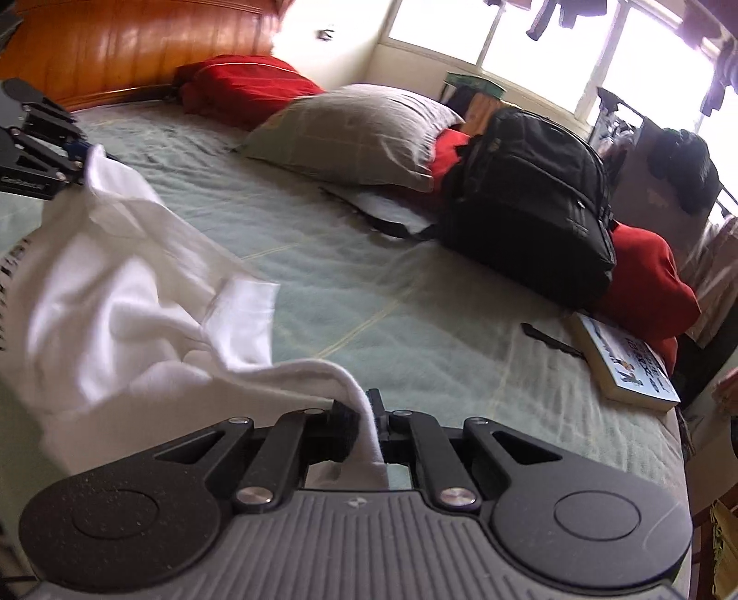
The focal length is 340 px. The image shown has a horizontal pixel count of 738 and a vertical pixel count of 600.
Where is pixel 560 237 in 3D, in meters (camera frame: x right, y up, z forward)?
(0.309, 0.120, 0.447)

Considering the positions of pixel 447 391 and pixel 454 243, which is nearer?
pixel 447 391

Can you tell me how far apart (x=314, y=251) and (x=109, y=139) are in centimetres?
65.8

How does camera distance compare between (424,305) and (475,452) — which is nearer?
(475,452)

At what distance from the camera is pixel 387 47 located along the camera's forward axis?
6.687ft

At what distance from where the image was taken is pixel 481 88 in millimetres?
1394

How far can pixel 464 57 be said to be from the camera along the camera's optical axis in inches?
72.40

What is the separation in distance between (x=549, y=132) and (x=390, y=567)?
75.1cm

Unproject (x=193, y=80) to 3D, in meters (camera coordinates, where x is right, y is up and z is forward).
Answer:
(-0.550, 0.797, 0.860)

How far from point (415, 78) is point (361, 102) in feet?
6.170

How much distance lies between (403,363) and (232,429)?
0.263 meters

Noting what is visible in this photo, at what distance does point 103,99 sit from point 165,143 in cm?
65.7

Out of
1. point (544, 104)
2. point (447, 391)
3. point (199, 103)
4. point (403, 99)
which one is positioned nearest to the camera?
point (447, 391)

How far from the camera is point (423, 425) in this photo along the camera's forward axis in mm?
90

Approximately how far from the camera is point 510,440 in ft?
0.252

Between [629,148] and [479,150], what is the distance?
123.1cm

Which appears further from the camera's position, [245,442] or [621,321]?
[621,321]

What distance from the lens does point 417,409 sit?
0.293 m

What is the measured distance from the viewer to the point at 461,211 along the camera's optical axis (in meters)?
0.505

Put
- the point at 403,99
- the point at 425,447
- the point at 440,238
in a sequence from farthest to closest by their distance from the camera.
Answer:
the point at 403,99
the point at 440,238
the point at 425,447

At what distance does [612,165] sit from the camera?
1.121 meters

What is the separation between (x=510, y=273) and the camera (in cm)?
55.7

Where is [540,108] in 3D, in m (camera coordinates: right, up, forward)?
(1.220, 1.386, 1.733)
